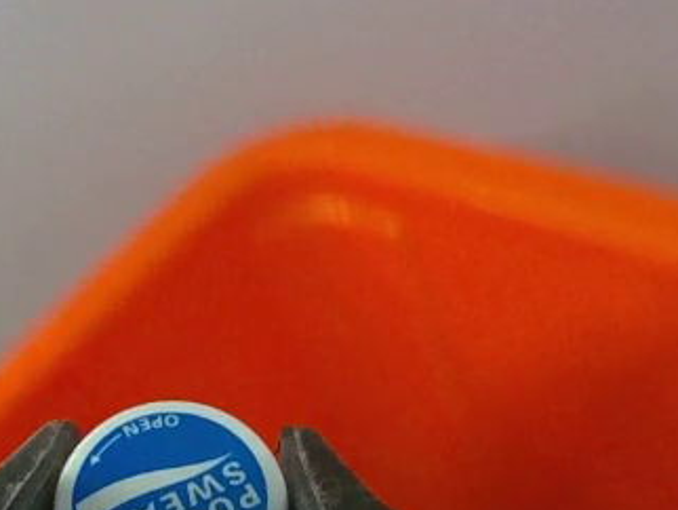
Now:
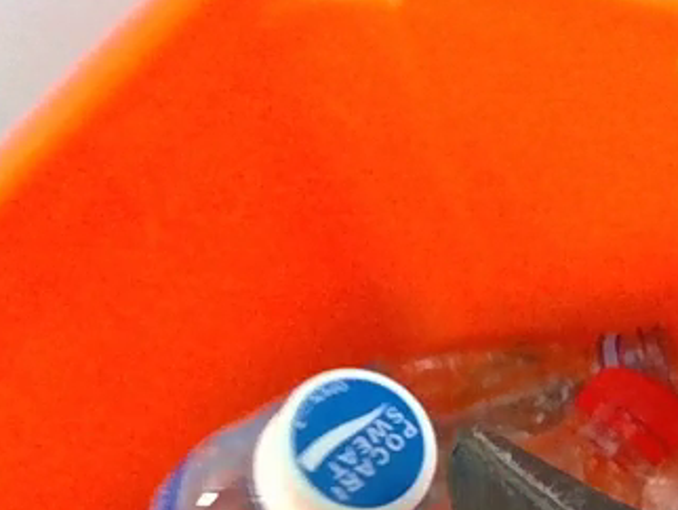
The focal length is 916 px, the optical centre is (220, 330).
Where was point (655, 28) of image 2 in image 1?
[662, 281]
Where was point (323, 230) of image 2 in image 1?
hidden
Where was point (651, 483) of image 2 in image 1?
out of view
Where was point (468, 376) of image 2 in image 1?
out of view
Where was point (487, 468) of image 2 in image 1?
on the gripper
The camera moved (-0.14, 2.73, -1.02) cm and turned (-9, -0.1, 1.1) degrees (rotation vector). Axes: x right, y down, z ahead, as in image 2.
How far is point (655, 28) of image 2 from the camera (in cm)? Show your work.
In image 1: (662, 281)
Lens distortion: small
Without the rotation = (662, 281) rotated by (9, 0.1, -1.1) degrees = (671, 125)
Disparity in y = 125 - 28 = 97 px
Pixels from centre = 125 - 330 = -205 px
Depth = (focal length × move down - pixels from centre × move ahead) / disparity = (916 × 2.73 - (-205) × (-1.02)) / 97 = (2500.68 - 209.1) / 97 = 2291.58 / 97 = 23.6 cm
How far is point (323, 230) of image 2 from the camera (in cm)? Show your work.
In image 1: hidden, so can't triangulate
Depth ≈ 37.3 cm
